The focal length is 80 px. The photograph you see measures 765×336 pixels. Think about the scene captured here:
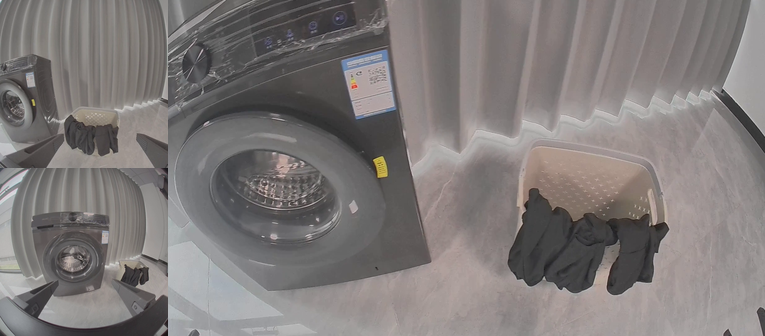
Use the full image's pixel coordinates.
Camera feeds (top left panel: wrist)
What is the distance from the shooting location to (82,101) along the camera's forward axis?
113.5cm

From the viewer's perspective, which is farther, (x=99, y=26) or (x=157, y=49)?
(x=157, y=49)

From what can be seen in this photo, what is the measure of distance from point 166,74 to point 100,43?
1674 mm

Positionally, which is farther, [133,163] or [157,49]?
[157,49]

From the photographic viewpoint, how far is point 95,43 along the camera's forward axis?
1.00 meters

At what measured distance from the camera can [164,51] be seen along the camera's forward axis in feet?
3.65

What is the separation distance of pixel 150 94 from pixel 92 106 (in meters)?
1.26

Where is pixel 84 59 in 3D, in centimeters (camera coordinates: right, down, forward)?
(-0.4, -31.2, 100.0)

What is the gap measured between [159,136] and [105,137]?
2.491 ft

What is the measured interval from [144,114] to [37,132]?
4.829 ft

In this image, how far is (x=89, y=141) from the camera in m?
0.41

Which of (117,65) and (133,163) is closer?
(133,163)

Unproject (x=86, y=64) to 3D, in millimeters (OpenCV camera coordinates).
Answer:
(29, -243, 995)

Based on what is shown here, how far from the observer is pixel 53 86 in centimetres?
96.7

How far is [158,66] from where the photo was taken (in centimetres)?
112.3

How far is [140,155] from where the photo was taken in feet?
1.21

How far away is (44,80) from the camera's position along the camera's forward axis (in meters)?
0.72

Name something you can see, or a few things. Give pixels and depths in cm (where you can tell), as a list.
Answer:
- washer (18, 100)
- clothes (88, 136): 41.5 cm
- basket (97, 109): 67.4 cm
